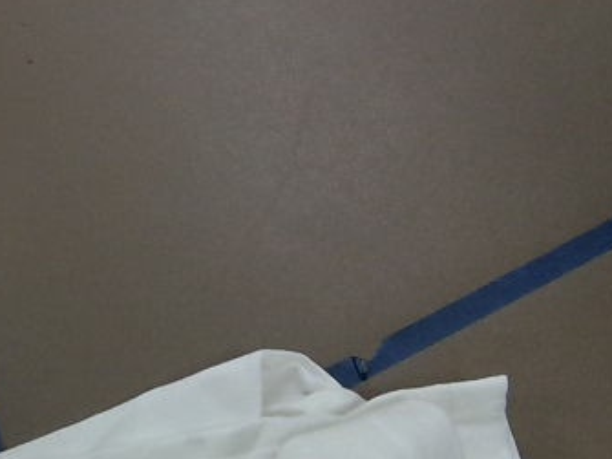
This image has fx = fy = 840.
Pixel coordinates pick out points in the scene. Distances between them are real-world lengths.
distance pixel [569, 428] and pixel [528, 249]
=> About 6.5 cm
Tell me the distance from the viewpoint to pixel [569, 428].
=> About 27.9 cm
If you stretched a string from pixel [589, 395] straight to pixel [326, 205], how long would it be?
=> About 11.2 cm
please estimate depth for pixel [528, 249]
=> About 30.8 cm
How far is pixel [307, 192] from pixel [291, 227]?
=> About 1.6 cm
